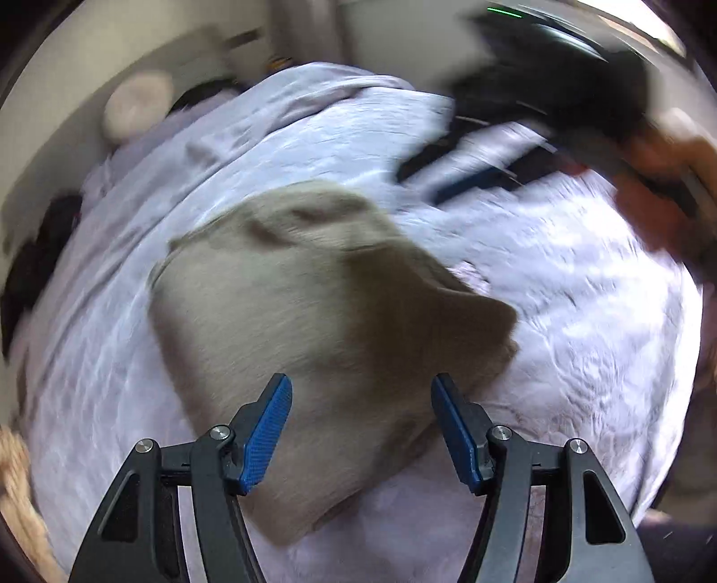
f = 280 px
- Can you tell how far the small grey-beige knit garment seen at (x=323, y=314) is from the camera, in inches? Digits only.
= 6.7
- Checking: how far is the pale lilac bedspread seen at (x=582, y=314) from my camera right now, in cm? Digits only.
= 15.3
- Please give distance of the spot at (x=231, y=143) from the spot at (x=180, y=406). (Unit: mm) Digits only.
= 437
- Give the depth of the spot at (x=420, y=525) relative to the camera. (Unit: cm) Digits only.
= 10.8
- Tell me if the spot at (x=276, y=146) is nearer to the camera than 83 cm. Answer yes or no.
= Yes
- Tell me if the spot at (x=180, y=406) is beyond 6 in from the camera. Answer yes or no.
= Yes
